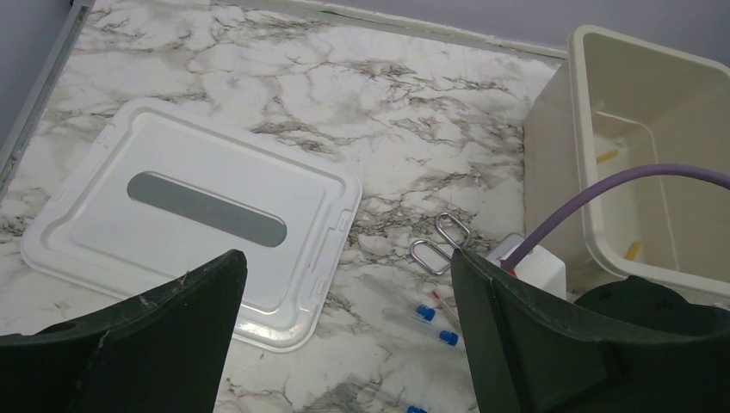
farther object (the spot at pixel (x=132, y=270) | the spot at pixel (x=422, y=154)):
the spot at pixel (x=422, y=154)
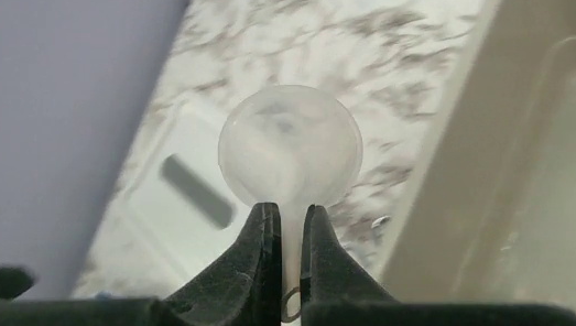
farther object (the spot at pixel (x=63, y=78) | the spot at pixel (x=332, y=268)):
the spot at pixel (x=63, y=78)
